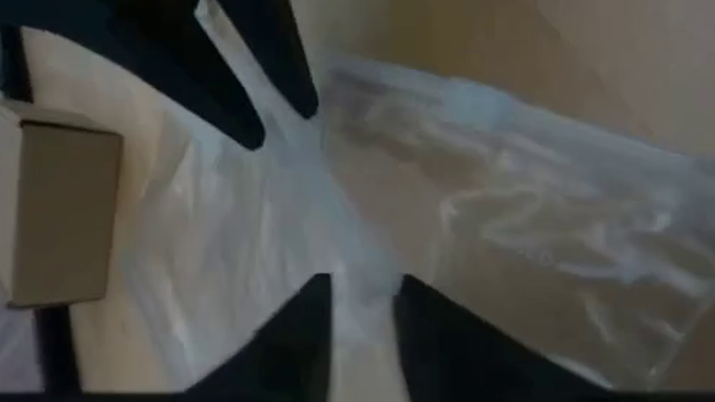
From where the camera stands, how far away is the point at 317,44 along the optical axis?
15.2 cm

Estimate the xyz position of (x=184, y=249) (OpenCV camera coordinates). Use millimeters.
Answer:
(-79, 22, 208)

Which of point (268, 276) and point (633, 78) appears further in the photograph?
point (268, 276)

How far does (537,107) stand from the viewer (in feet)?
0.342

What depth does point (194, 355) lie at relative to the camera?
0.201 m

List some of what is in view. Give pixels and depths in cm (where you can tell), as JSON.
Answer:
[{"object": "small cardboard box", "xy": [55, 201], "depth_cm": 24.4}, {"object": "clear plastic bag", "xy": [513, 223]}]

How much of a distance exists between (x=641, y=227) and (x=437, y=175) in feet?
0.151

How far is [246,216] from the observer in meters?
0.176

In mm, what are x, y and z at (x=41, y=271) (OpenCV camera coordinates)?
(-177, 39, 248)

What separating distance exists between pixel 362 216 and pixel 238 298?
7.2 centimetres

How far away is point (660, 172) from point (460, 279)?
0.154 ft

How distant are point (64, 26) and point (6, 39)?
441mm

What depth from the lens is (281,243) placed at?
162mm

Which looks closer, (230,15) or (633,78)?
(633,78)

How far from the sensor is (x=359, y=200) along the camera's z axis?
138 mm

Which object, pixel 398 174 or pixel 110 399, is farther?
pixel 398 174

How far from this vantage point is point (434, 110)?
0.122 metres

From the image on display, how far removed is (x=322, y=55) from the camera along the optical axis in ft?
0.494
